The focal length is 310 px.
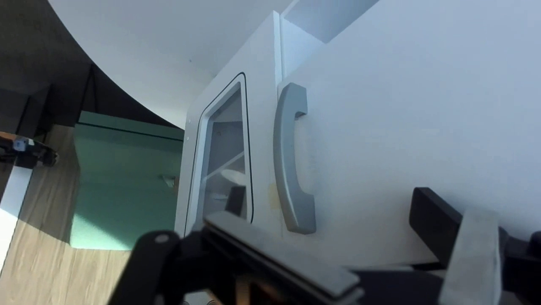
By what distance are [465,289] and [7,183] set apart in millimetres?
2386

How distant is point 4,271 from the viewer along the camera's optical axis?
5.543 ft

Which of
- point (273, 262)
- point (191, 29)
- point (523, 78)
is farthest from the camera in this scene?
point (191, 29)

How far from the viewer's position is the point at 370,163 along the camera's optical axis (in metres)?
0.20

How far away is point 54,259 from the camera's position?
181.6cm

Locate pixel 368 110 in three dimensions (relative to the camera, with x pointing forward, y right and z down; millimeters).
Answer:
(216, 68, -31)

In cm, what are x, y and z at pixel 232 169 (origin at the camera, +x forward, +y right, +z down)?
(38.1, -4.8, 1.9)

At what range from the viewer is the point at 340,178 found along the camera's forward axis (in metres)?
0.22

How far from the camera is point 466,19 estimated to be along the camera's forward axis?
0.18m

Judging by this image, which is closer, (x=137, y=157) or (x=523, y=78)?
(x=523, y=78)

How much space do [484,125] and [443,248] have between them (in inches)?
2.65

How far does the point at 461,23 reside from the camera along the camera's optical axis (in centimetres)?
18.1

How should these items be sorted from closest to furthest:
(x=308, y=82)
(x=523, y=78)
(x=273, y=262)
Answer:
(x=273, y=262), (x=523, y=78), (x=308, y=82)

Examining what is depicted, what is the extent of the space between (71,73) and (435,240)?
2.14 m

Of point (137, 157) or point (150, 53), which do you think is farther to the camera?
point (137, 157)

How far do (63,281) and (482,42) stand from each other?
224.8cm

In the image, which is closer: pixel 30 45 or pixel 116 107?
pixel 30 45

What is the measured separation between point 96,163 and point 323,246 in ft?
5.51

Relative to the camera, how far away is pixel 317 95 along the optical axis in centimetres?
26.6

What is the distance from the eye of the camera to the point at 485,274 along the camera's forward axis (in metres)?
0.08

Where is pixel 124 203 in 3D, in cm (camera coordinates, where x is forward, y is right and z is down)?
(168.7, -80.4, 27.1)

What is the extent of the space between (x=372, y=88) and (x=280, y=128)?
74 mm

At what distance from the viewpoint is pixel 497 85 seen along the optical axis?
157 millimetres
